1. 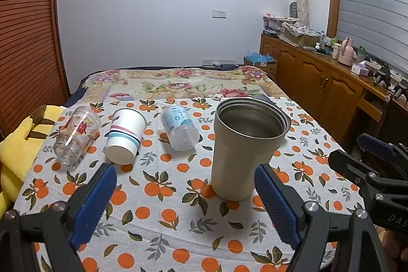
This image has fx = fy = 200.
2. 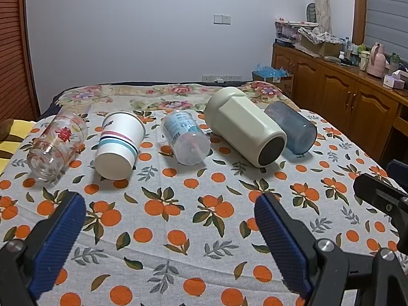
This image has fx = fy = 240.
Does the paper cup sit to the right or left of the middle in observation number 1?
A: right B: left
B
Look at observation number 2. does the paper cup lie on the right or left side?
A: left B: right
A
